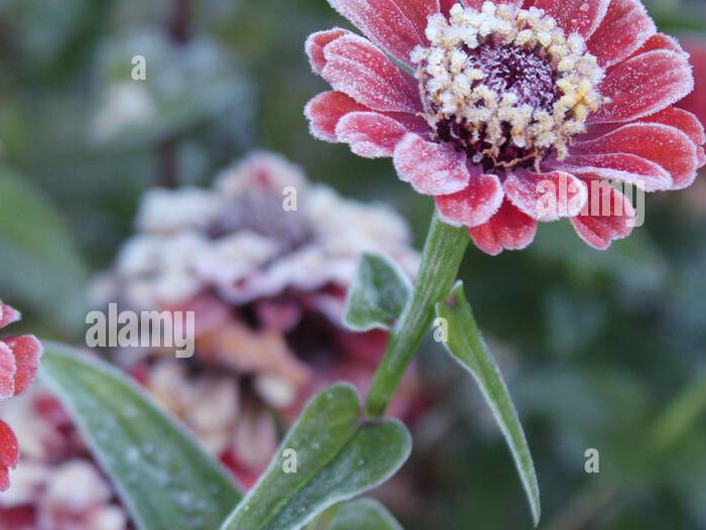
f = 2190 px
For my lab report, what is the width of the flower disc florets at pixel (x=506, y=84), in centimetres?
2.2 cm

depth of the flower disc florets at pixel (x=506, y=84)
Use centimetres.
25.5 cm

